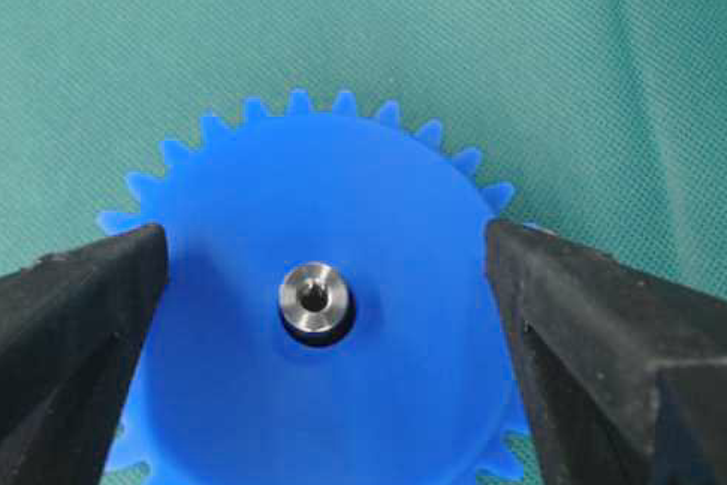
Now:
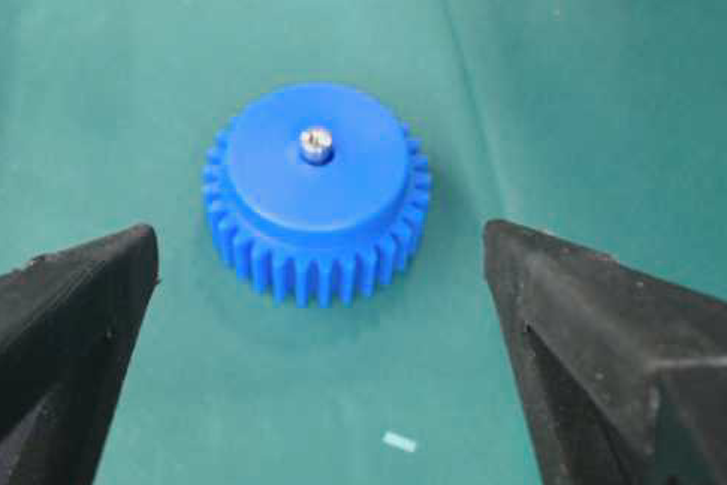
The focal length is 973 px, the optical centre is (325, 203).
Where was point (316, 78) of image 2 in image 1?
[314, 22]
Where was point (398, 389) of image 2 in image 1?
out of view
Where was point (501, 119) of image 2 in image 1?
[690, 116]
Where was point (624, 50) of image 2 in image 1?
out of view
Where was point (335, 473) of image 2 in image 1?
out of view
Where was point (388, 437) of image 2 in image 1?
out of view
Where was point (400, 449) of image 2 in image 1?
out of view
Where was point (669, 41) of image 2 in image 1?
out of view
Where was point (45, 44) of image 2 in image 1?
out of view
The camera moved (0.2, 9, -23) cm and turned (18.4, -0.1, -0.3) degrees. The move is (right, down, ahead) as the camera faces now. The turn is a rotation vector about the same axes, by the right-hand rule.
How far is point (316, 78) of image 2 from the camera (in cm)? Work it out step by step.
Match in image 1: (314, 22)
Lens distortion: small
With the camera's turn undone = (314, 22) rotated by (-18.4, 0.1, 0.3) degrees = (316, 337)
Parallax in y = 337 − 78 = 259 px
Pixels from centre = 337 − 203 = 134 px
Depth = (focal length × move down − pixels from centre × move ahead) / parallax = (973 × 9 − 134 × (-23)) / 259 = (8757 − (-3082)) / 259 = 11839 / 259 = 45.7 cm
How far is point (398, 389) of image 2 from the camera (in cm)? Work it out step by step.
Match in image 1: out of view, so can't triangulate
Depth by eye ≈ 37.0 cm
